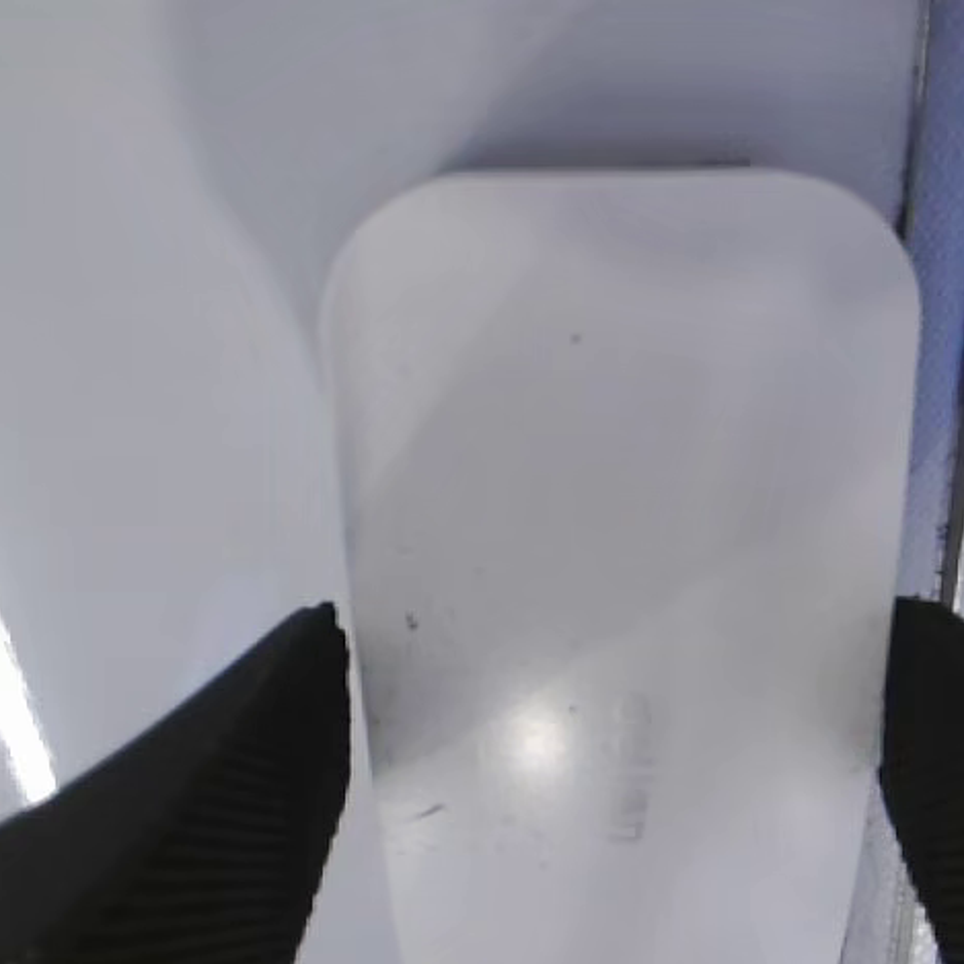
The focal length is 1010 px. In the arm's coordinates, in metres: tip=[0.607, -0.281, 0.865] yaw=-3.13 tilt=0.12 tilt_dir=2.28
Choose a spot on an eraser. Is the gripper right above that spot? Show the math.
Eraser: pixel (619, 473)
Spot straight below the gripper: (613, 667)
Offset right in the image: about 0.000 m
Offset up in the image: about 0.026 m
Image right, in the arm's axes = (cos(yaw), sin(yaw)) = (cos(-3.13), sin(-3.13)) = (-1.000, -0.012)
Image up, in the arm's axes = (-sin(yaw), cos(yaw)) = (0.012, -1.000)
Move = offset right * image right + offset up * image up = 0.000 * (-1.000, -0.012) + 0.026 * (0.012, -1.000) = (0.000, -0.026) m
New position = tip + move = (0.607, -0.281) + (0.000, -0.026) = (0.607, -0.307) m
Length of the move = sqrt(0.000^2 + (-0.026)^2) = 0.026 m
Lined up (within 0.02 m)? 0.026 >= 0.02, so no
